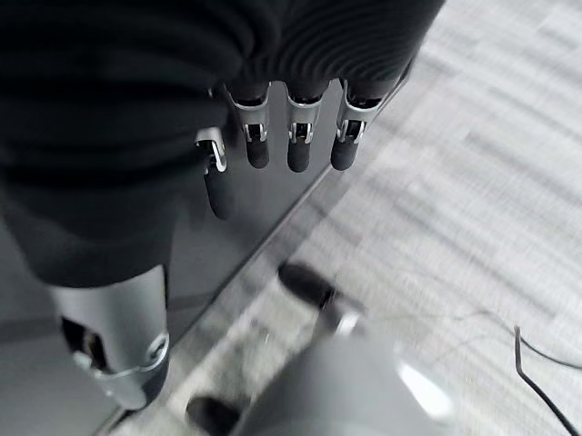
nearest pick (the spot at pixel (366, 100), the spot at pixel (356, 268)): the spot at pixel (366, 100)
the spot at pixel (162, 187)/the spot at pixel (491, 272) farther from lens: the spot at pixel (491, 272)
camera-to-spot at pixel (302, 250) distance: 0.603 m
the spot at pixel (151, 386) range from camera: 0.108 m
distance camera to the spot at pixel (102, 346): 0.078 m
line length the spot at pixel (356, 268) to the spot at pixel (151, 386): 0.515 m
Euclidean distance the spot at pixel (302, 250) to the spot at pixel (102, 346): 0.535 m
